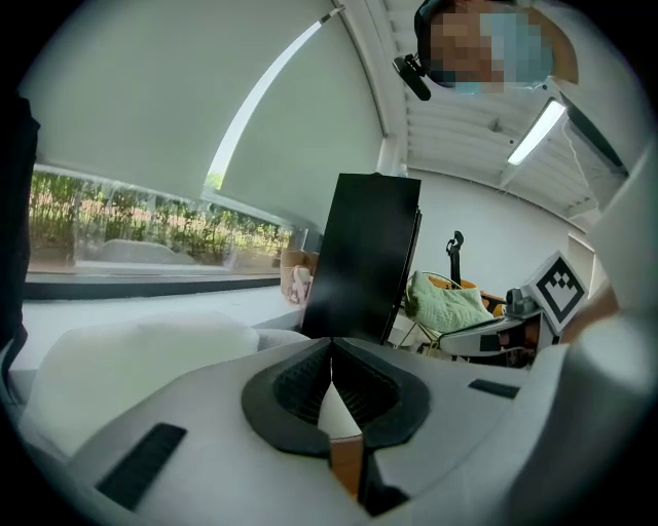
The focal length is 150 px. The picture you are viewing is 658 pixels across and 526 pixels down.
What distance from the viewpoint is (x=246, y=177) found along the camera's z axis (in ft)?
1.650

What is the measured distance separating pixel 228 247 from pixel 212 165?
0.420 meters

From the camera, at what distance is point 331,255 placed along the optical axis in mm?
640

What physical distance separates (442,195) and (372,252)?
2.810m

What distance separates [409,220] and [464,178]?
2.985 meters

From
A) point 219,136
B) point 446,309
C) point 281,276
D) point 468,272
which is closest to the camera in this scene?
point 219,136

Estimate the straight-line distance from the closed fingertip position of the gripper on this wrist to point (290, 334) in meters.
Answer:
0.368

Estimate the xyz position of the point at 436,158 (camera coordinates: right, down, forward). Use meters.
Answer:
(1.946, -1.889, 2.161)

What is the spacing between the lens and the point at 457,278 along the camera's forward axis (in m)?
1.024

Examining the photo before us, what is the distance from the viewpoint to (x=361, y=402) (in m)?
0.073

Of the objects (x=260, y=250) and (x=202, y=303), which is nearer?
(x=202, y=303)

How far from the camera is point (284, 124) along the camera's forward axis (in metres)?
0.545

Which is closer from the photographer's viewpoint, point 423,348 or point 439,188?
point 423,348

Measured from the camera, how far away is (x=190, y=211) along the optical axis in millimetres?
499

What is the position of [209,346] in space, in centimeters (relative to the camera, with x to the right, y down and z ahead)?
(-23.5, 16.6, 24.0)

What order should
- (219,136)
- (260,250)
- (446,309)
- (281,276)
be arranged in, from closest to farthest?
(219,136) → (446,309) → (281,276) → (260,250)

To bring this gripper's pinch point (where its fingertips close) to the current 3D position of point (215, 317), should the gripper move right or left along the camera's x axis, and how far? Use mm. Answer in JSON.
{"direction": "left", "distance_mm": 253}

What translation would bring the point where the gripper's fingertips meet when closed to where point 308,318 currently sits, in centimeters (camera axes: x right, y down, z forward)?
(-9.8, 20.3, 57.2)

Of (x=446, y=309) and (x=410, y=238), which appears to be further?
(x=446, y=309)

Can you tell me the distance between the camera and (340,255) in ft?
2.047

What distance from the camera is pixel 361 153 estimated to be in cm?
130.1

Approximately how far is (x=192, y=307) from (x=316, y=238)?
89.2cm

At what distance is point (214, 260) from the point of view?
0.670 metres

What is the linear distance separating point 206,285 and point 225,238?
0.260 m

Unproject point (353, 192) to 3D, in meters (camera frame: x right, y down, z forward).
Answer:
(0.101, -0.291, 0.605)

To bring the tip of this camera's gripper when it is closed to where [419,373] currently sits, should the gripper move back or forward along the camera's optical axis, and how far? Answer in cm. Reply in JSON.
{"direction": "back", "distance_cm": 5.5}

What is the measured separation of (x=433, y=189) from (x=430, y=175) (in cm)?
30.5
